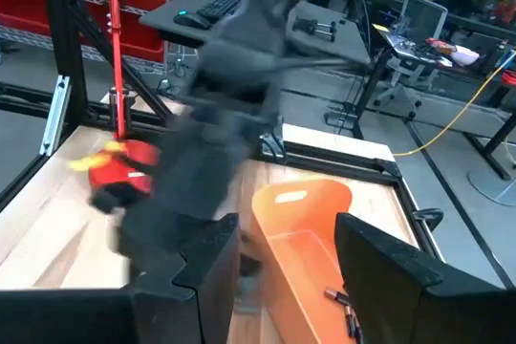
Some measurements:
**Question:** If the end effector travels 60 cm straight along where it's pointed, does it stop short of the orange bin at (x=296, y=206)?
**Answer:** no

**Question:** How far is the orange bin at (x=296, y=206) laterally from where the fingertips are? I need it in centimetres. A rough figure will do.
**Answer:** 4 right

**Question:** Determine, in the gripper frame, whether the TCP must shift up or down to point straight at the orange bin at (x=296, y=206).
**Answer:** down

